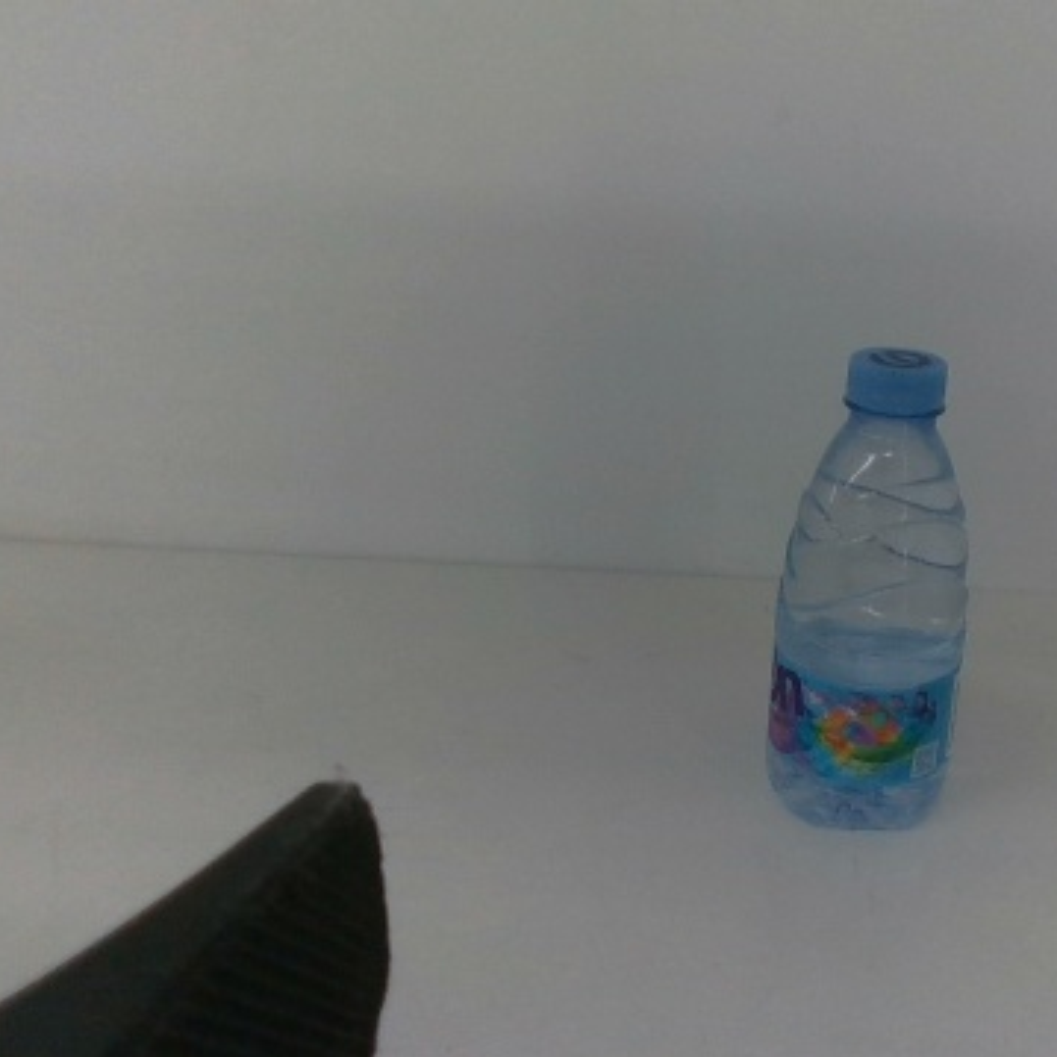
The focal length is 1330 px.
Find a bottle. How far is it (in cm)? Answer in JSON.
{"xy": [870, 616], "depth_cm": 43.8}
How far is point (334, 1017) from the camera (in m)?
0.10
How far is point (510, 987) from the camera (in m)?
0.40
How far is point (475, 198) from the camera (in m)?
0.59
